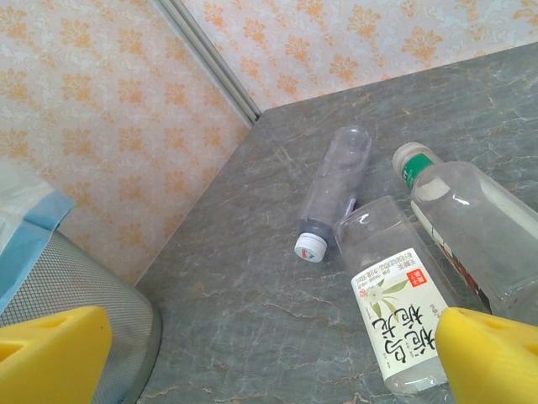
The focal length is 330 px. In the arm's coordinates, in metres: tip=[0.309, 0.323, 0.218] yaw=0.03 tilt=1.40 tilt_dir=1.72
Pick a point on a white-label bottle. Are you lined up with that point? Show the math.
White-label bottle: pixel (395, 316)
Where the gripper would land if lowered straight down: below the image
Offset right in the image ~ 0.003 m
Offset up in the image ~ 0.078 m
Image right, in the arm's axes = (cos(yaw), sin(yaw)) = (cos(0.03), sin(0.03)) = (1.000, 0.030)
Image up, in the arm's axes = (-sin(yaw), cos(yaw)) = (-0.030, 1.000)
Move = offset right * image right + offset up * image up = 0.003 * (1.000, 0.030) + 0.078 * (-0.030, 1.000) = (0.001, 0.078) m
Goal = tip + move = (0.309, 0.323) + (0.001, 0.078) = (0.310, 0.401) m
Length of the move = sqrt(0.001**2 + 0.078**2) = 0.078 m
Lined up (within 0.02 m)? 0.078 >= 0.02, so no
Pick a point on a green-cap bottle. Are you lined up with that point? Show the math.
Green-cap bottle: pixel (471, 228)
Where the gripper would land if lowered straight down: below the image
Offset right in the image ~ 0.075 m
Offset up in the image ~ 0.116 m
Image right, in the arm's axes = (cos(yaw), sin(yaw)) = (cos(0.03), sin(0.03)) = (1.000, 0.030)
Image up, in the arm's axes = (-sin(yaw), cos(yaw)) = (-0.030, 1.000)
Move = offset right * image right + offset up * image up = 0.075 * (1.000, 0.030) + 0.116 * (-0.030, 1.000) = (0.072, 0.118) m
Goal = tip + move = (0.309, 0.323) + (0.072, 0.118) = (0.381, 0.441) m
Length of the move = sqrt(0.072**2 + 0.118**2) = 0.138 m
Lined up (within 0.02 m)? 0.138 >= 0.02, so no
